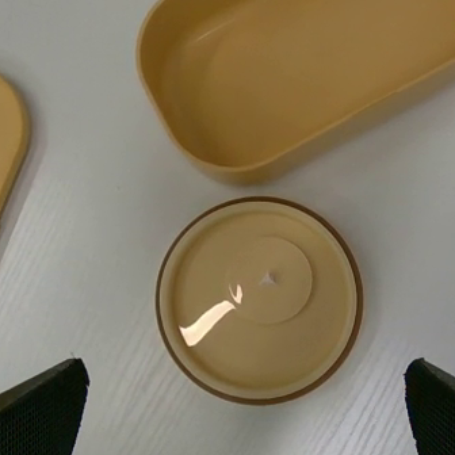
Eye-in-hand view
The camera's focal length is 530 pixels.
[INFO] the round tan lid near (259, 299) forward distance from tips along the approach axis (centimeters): 10.1
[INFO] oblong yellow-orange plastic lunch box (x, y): (337, 49)
